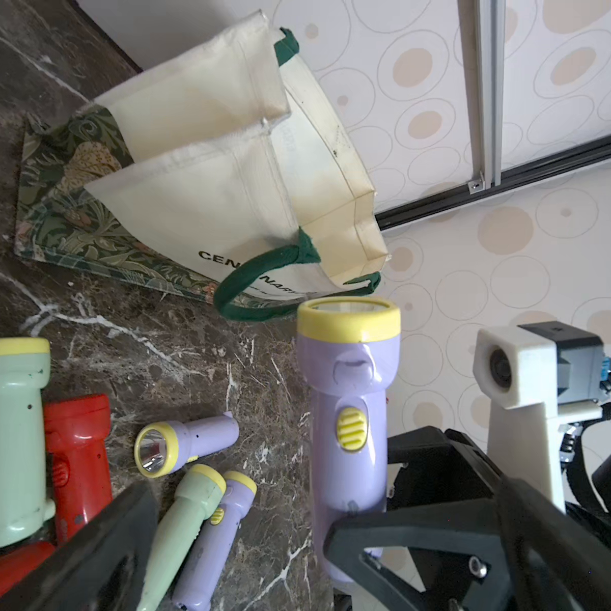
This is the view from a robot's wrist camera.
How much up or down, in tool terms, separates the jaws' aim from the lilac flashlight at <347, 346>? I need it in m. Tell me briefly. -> Estimate: 0.016 metres up.
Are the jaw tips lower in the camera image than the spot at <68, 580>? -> No.
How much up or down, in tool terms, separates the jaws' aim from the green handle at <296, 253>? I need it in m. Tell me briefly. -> Estimate: 0.010 metres up.
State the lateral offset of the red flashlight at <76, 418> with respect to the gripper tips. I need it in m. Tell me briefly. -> 0.182 metres to the left, more or less.
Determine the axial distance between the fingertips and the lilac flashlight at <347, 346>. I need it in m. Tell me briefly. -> Still 0.047 metres.
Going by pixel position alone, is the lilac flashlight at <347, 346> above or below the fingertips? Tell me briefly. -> The lilac flashlight at <347, 346> appears above the fingertips in the camera image.
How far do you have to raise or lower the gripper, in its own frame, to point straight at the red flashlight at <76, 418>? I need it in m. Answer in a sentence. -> Shift 0.094 metres down.
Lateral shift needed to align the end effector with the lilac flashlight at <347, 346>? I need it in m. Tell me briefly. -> Just about 0.009 metres to the right.
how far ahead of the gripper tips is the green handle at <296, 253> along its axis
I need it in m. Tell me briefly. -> Close to 0.168 metres.
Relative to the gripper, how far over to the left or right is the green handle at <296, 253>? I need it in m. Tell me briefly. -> About 0.019 metres to the left, I think.
